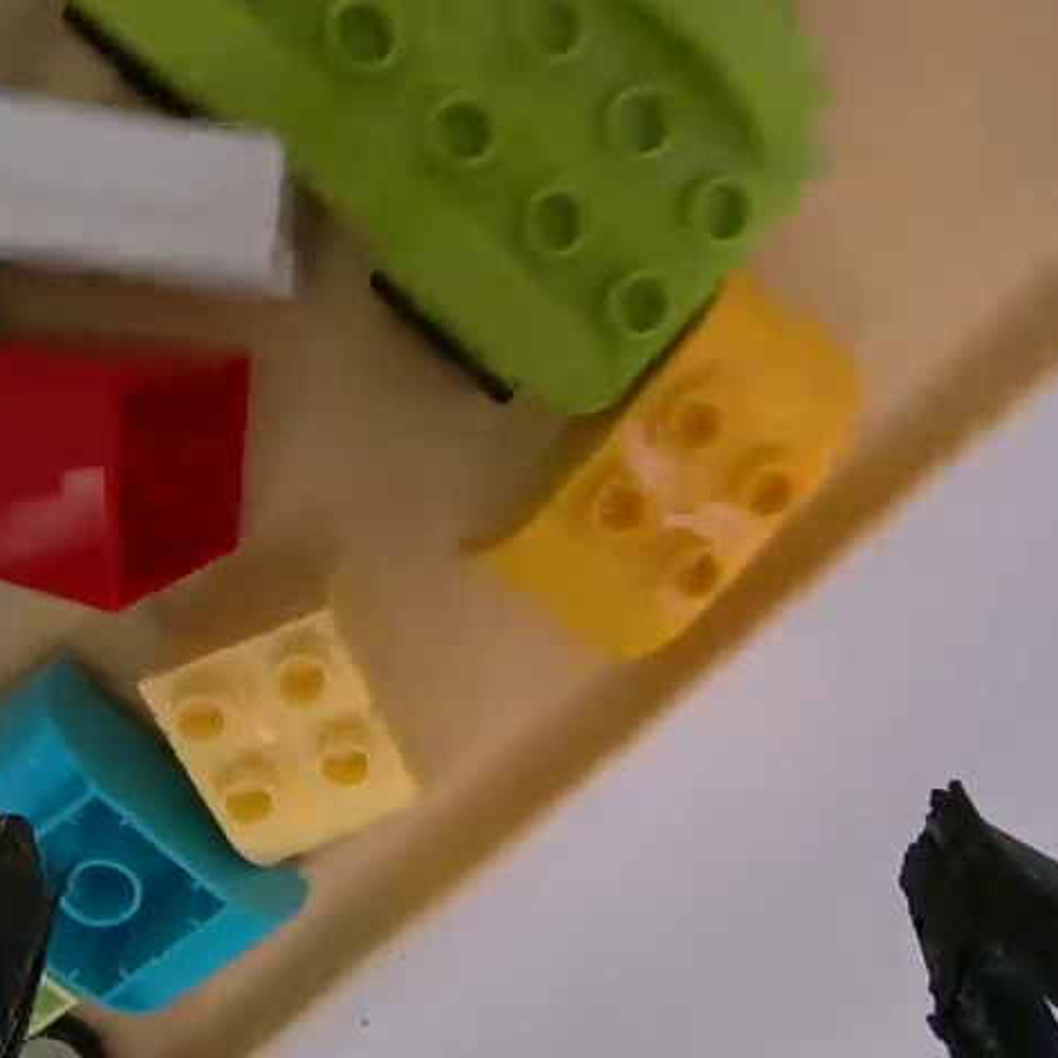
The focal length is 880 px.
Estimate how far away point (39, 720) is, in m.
0.14
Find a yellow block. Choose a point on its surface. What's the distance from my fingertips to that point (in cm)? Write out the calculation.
Where the fingertips would meet: pixel (465, 864), depth ≈ 9.5 cm
Yellow block: pixel (738, 427), depth ≈ 13.5 cm
Forward = object depth - fingertip depth = 13.5 - 9.5 = 4.0 cm
Right of the fingertips ≈ 4.2 cm
Down from the fingertips ≈ -5.3 cm
Distance = √(forward² + right² + down²) = √(4.0² + 4.2² + (-5.3)²) = 7.9 cm
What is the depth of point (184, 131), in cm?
9.9
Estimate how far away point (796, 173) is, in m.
0.12
